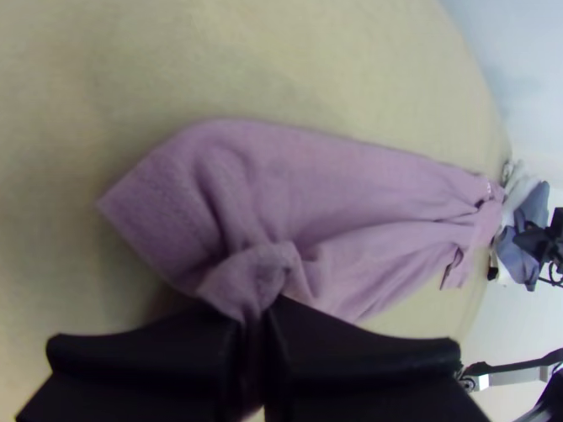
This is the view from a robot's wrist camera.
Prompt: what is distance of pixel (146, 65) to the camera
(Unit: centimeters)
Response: 10.6 cm.

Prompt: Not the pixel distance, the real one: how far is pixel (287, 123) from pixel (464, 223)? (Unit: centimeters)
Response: 33.4 cm.

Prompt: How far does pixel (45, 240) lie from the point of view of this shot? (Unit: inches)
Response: 3.6 in.

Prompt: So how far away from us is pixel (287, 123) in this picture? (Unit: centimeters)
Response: 15.6 cm.

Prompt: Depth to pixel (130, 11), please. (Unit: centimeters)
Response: 9.4 cm.

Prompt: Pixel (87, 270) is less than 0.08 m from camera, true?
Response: No.

